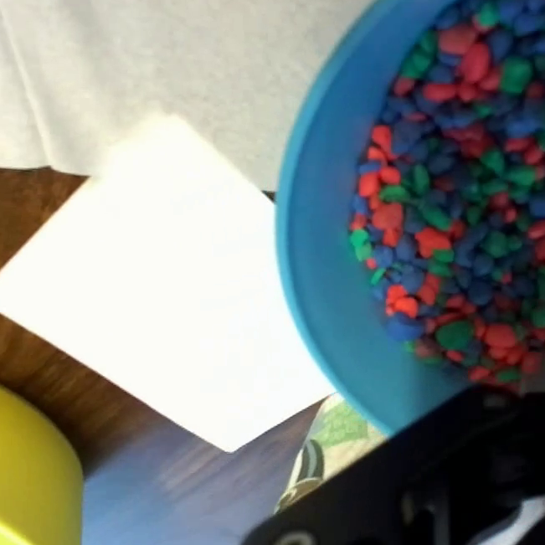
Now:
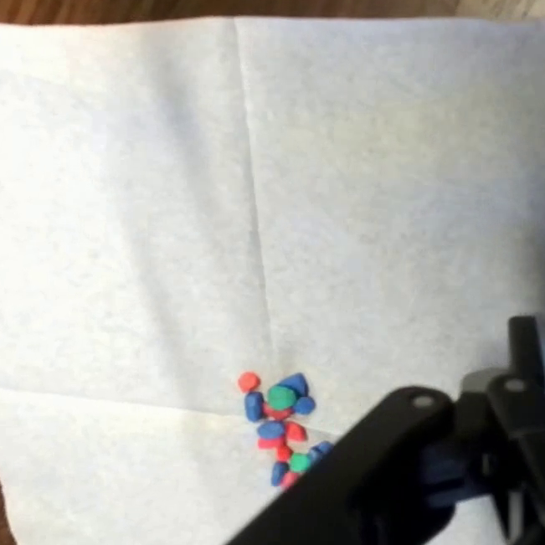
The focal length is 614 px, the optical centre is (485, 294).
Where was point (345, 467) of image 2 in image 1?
on the gripper
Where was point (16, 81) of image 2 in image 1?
out of view
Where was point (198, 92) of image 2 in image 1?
out of view
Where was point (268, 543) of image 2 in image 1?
on the gripper
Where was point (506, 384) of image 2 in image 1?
on the gripper
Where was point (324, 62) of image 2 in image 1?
out of view
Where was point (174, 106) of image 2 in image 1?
out of view
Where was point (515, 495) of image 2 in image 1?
on the gripper
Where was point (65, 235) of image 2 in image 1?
out of view
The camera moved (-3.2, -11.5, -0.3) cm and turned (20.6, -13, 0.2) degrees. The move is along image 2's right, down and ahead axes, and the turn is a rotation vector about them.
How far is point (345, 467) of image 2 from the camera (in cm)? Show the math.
Same point in image 1: it moves with the camera, so can't triangulate
Depth ~ 10.0 cm
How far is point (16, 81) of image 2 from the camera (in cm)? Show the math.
Same point in image 1: out of view, so can't triangulate
Depth ~ 18.5 cm
